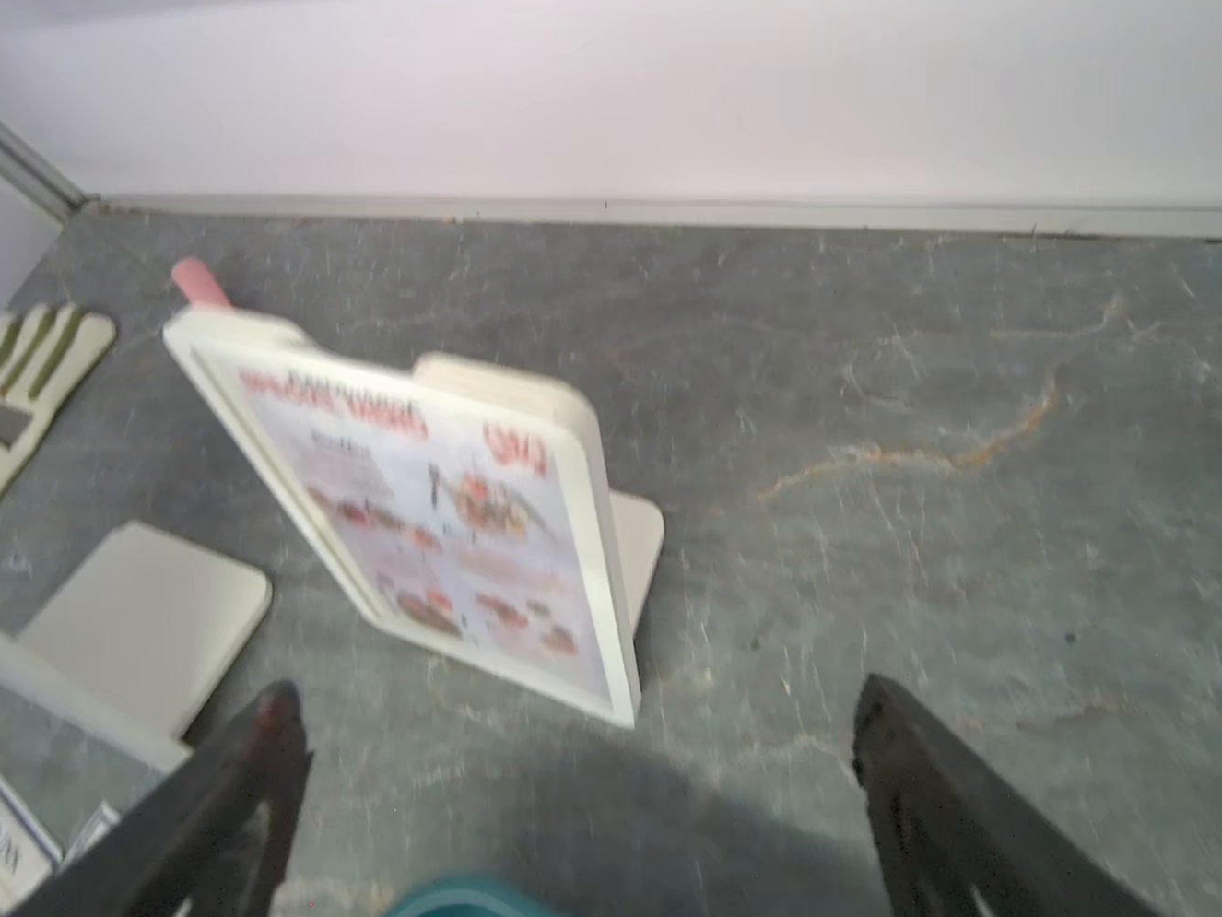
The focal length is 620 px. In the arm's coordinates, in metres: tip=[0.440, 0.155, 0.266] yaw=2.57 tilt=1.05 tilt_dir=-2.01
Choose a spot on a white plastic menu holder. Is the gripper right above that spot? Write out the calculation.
White plastic menu holder: at (434, 474)
Going straight down, the gripper lands at: (700, 776)
Error right in the image ≈ -0.072 m
Error up in the image ≈ 0.081 m
Image right, in the arm's axes = (cos(yaw), sin(yaw)) = (cos(2.57), sin(2.57)) = (-0.841, 0.541)
Image up, in the arm's axes = (-sin(yaw), cos(yaw)) = (-0.541, -0.841)
Move = error right * image right + error up * image up = -0.072 * (-0.841, 0.541) + 0.081 * (-0.541, -0.841) = (0.017, -0.107) m
New position = tip + move = (0.440, 0.155) + (0.017, -0.107) = (0.457, 0.048) m
Distance to move = sqrt(0.017^2 + (-0.107)^2) = 0.108 m
Lined up (within 0.02 m)? 0.108 >= 0.02, so no
